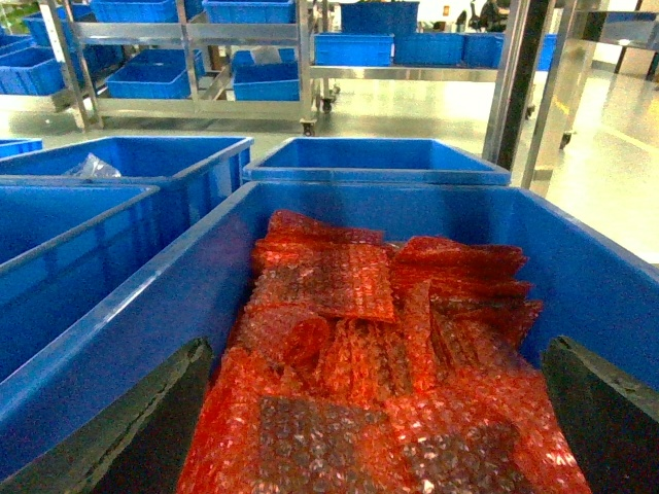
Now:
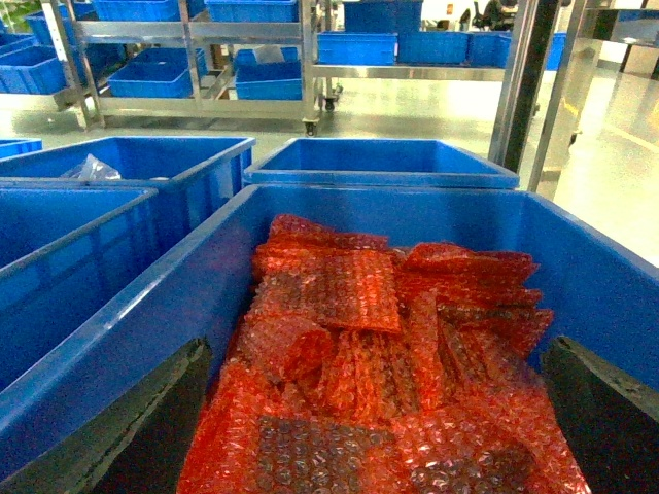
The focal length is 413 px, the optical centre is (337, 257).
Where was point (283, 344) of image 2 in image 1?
[282, 332]
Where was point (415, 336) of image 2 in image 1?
[409, 324]
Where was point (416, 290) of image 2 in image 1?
[410, 282]
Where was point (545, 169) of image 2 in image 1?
[537, 168]
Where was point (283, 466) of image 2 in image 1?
[283, 440]
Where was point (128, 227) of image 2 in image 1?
[130, 223]
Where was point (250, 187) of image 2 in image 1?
[249, 184]
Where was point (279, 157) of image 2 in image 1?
[277, 156]
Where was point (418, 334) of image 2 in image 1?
[412, 323]
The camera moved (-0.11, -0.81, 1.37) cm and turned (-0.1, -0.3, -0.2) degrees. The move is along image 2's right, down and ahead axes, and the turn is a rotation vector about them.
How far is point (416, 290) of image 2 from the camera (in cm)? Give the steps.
In image 1: (410, 282)
Lens distortion: small
Without the rotation = (410, 282) rotated by (0.1, 0.3, 0.2) degrees = (412, 282)
Disparity in y = 282 - 290 = -8 px, too small to triangulate
Depth ≈ 40.4 cm
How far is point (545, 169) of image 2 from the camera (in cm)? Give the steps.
In image 1: (537, 168)
Lens distortion: small
Without the rotation = (537, 168) rotated by (0.1, 0.3, 0.2) degrees = (540, 168)
Disparity in x = 540 - 545 = -5 px, too small to triangulate
Depth ≈ 76.1 cm
